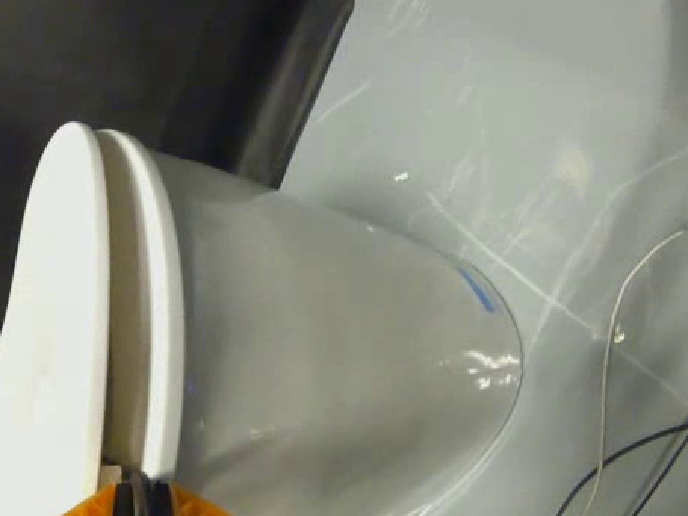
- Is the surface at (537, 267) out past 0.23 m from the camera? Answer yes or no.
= Yes.
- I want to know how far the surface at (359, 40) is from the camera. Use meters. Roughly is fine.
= 0.72
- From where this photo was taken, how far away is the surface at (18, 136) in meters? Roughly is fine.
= 0.55
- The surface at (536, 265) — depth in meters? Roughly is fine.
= 0.48
